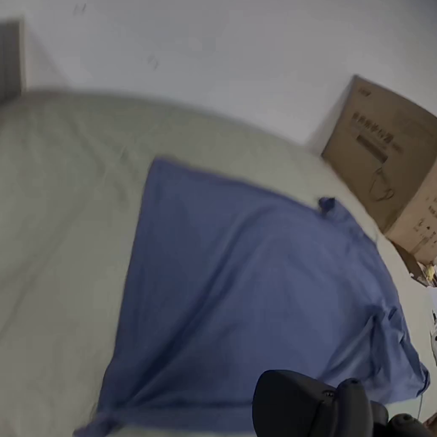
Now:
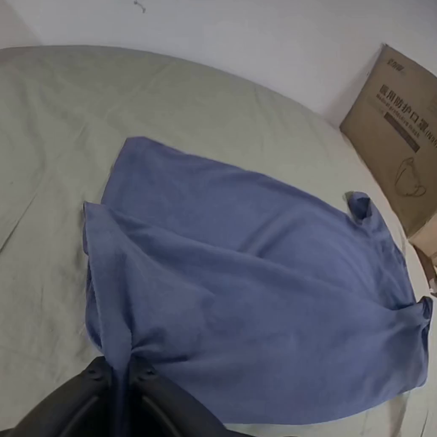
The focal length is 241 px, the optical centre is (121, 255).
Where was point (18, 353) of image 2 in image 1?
[101, 259]
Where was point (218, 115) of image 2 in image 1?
[215, 145]
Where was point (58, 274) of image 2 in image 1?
[123, 221]
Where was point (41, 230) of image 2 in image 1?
[109, 200]
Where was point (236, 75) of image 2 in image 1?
[230, 115]
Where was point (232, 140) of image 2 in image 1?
[225, 160]
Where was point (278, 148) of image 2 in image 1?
[260, 166]
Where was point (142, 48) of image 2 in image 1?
[154, 95]
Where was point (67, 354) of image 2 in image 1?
[133, 260]
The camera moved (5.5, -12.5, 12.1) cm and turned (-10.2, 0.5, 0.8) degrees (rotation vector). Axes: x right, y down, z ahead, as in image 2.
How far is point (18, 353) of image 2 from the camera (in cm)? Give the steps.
In image 1: (101, 259)
Lens distortion: too large to triangulate
Depth: about 17.0 cm
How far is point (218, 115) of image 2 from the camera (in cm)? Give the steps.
In image 1: (215, 145)
Lens distortion: too large to triangulate
Depth: about 40.3 cm
